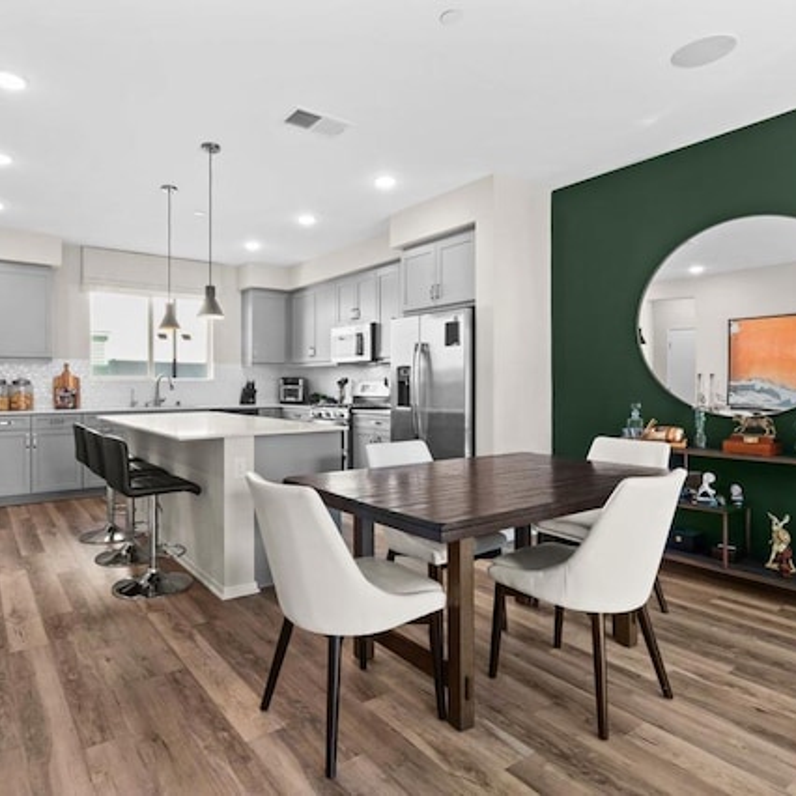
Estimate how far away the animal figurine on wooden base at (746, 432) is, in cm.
339.8
